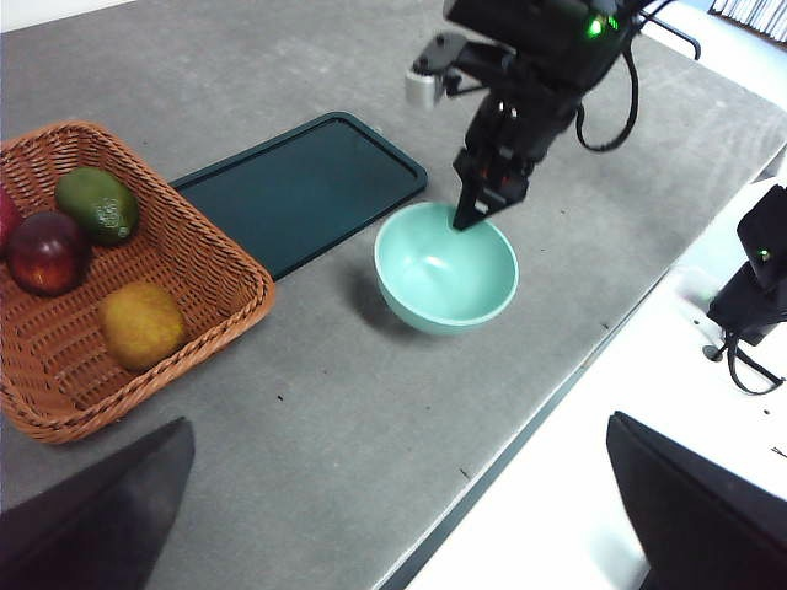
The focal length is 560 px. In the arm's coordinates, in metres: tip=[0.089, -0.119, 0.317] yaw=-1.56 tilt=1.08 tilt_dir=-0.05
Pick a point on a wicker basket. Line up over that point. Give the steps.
Wicker basket: pixel (186, 263)
Where the gripper would land: below the picture
Offset right in the picture ≈ -0.163 m
Offset up in the picture ≈ 0.287 m
Picture right, in the arm's axes = (cos(yaw), sin(yaw)) = (cos(-1.56), sin(-1.56)) = (0.011, -1.000)
Picture up, in the arm's axes = (-sin(yaw), cos(yaw)) = (1.000, 0.011)
Move = offset right * picture right + offset up * picture up = -0.163 * (0.011, -1.000) + 0.287 * (1.000, 0.011) = (0.285, 0.166) m
Goal = tip + move = (0.089, -0.119) + (0.285, 0.166) = (0.374, 0.047) m
Distance to move = sqrt(0.285^2 + 0.166^2) = 0.330 m
Lined up before moving (within 0.02 m)? 0.330 >= 0.02, so no
